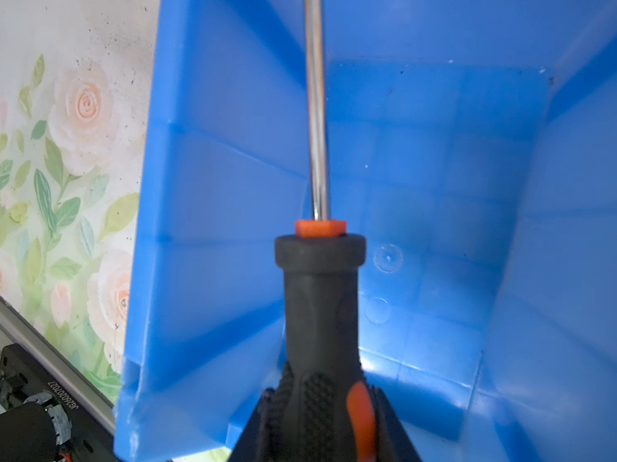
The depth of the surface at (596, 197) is 86 mm.
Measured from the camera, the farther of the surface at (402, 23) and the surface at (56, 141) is the surface at (56, 141).
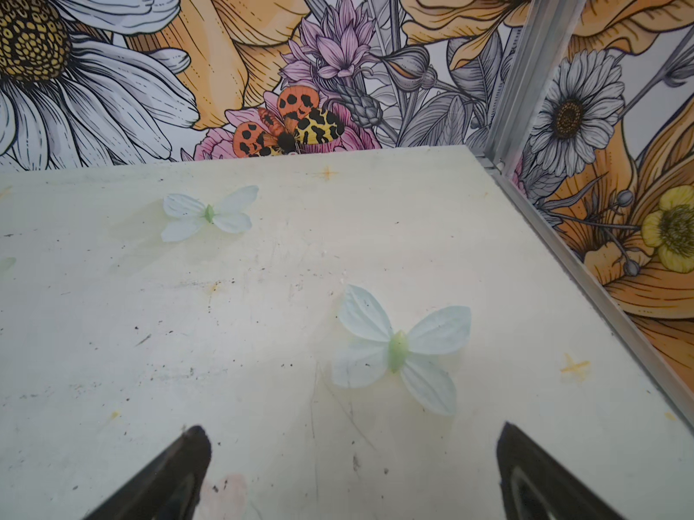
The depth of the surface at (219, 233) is 297 mm.
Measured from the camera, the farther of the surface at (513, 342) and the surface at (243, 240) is the surface at (243, 240).
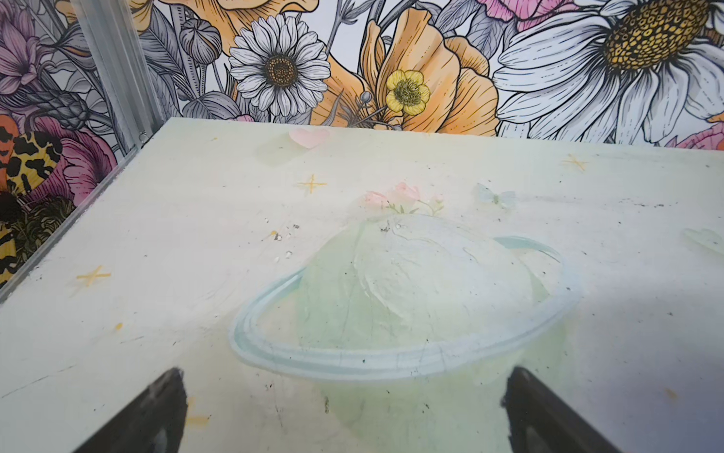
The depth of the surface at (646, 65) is 411 mm.
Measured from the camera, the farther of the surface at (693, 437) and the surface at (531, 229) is the surface at (531, 229).
